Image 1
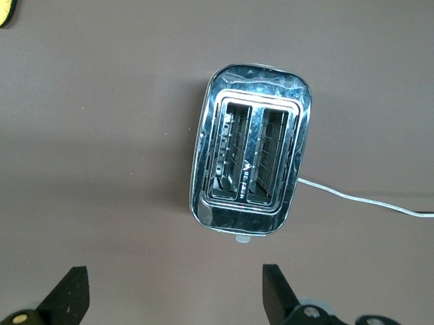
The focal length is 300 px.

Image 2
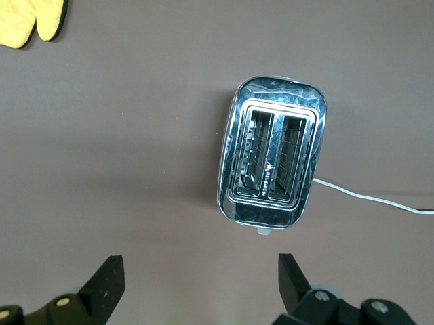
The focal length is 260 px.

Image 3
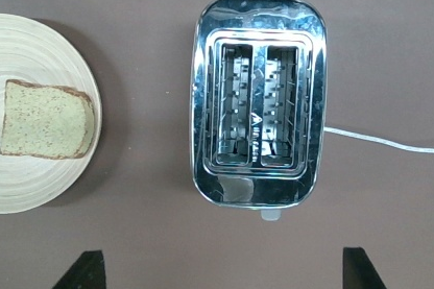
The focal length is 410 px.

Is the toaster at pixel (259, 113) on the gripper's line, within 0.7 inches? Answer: nope
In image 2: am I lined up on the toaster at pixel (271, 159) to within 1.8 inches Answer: nope
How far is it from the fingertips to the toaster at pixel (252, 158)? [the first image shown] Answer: Estimated at 11.3 inches.
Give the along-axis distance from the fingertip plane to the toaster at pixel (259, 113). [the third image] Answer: The toaster at pixel (259, 113): 12.0 inches.
